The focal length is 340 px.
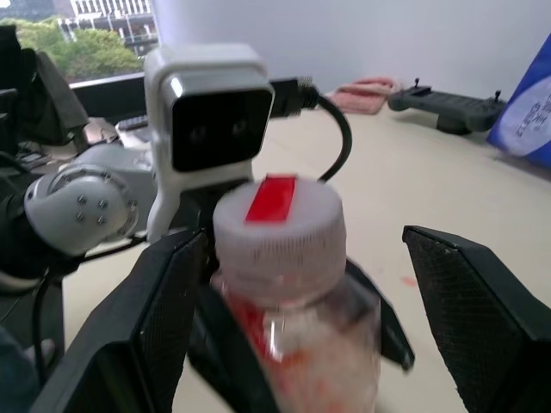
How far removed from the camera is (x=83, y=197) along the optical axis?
0.213 m

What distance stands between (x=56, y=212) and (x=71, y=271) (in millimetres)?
60

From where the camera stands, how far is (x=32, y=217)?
0.705 ft

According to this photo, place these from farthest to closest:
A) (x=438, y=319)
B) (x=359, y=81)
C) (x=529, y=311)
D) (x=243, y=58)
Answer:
(x=359, y=81) > (x=243, y=58) > (x=438, y=319) > (x=529, y=311)

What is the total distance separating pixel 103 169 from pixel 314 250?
0.173 metres

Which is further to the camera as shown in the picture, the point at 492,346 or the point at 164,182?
the point at 164,182

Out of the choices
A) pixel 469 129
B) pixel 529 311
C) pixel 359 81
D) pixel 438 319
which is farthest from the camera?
pixel 359 81

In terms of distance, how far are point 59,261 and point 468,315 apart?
254mm

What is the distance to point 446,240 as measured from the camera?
8.3cm

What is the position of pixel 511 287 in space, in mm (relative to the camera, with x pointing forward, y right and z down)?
(66, 47, 15)

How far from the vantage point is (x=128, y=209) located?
8.90 inches

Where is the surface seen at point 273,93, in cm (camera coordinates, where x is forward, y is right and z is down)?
(14.7, 0.1, -5.0)

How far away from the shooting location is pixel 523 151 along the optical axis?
0.468 metres

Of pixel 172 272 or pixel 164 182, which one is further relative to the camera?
pixel 164 182

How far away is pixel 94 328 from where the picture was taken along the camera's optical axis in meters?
0.060

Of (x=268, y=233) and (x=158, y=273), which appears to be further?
(x=268, y=233)

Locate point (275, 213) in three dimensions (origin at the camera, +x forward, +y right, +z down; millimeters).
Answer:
(103, 1, 2)

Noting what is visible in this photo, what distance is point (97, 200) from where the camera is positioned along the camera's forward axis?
21.4 cm

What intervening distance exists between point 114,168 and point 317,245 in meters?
0.171

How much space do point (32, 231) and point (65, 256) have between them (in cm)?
2.7

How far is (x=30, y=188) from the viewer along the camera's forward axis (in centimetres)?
22.5

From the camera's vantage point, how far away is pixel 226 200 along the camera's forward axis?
0.425ft
